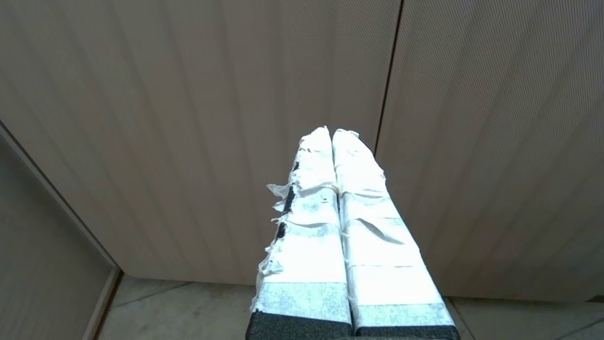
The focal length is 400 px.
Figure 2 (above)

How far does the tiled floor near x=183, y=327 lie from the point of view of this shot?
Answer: 747 mm
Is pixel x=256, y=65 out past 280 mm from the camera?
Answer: yes
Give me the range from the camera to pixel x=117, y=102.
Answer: 407 mm
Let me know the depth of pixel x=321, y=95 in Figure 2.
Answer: 381 mm
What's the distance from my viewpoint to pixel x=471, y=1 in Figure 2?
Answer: 302 mm
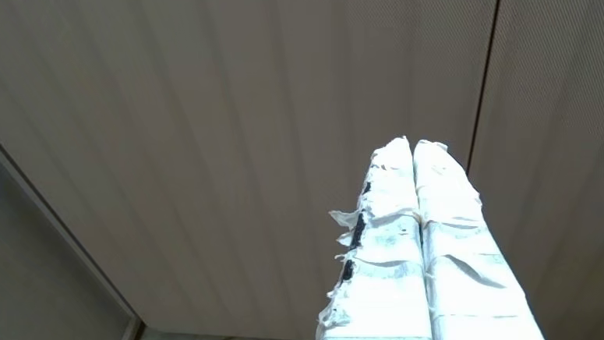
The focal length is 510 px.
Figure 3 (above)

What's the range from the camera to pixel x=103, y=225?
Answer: 583 mm
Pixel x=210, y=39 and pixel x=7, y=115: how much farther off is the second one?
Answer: 101 mm
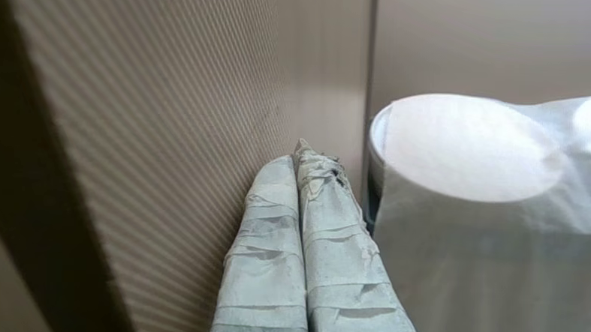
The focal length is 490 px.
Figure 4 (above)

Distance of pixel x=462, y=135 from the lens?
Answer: 695 mm
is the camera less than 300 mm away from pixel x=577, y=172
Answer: no
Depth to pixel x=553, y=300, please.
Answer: 637 mm
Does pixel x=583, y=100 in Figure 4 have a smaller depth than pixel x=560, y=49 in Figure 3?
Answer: no
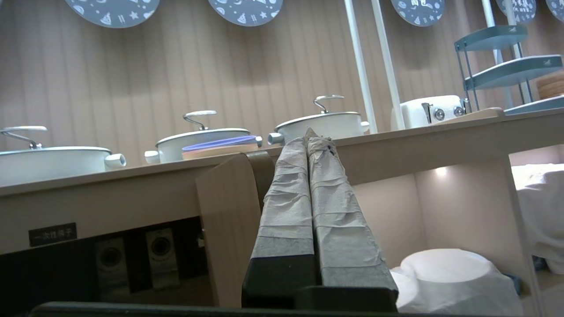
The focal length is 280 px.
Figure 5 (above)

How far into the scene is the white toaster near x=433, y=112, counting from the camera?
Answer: 1231 mm
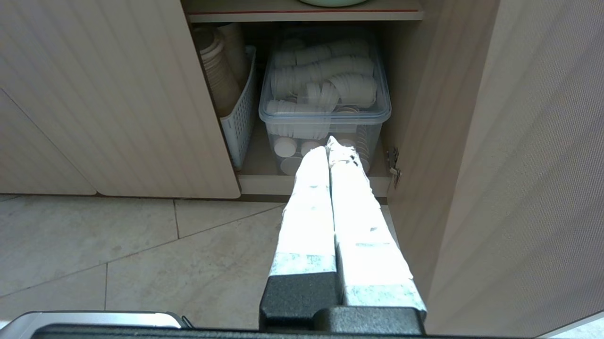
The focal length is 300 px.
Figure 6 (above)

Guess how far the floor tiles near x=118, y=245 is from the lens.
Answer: 828 mm
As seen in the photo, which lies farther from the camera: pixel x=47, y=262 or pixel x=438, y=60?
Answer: pixel x=47, y=262
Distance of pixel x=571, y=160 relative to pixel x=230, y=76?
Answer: 699 mm
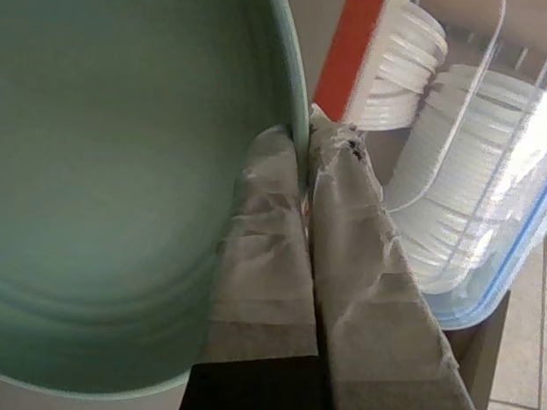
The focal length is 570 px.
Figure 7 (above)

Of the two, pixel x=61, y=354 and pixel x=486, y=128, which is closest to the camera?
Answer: pixel x=61, y=354
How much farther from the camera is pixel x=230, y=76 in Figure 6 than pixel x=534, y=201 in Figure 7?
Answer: 446 mm
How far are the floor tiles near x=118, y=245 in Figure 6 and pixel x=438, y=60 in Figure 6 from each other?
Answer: 891 mm
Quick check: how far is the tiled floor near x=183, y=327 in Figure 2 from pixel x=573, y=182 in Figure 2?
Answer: 675 mm
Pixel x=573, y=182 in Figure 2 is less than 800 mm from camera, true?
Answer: yes
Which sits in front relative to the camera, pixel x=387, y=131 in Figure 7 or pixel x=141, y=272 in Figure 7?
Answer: pixel x=141, y=272 in Figure 7
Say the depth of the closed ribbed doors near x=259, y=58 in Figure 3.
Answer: 375 mm
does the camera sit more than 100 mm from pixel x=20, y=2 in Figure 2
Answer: yes
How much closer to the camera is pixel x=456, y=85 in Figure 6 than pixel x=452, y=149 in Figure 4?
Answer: 223 mm
